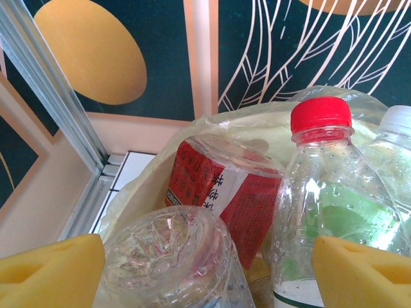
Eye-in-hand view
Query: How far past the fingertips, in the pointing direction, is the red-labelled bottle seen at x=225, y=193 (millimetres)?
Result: Roughly 47 millimetres.
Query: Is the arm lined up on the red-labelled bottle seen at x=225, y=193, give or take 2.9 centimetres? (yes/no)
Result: Yes.
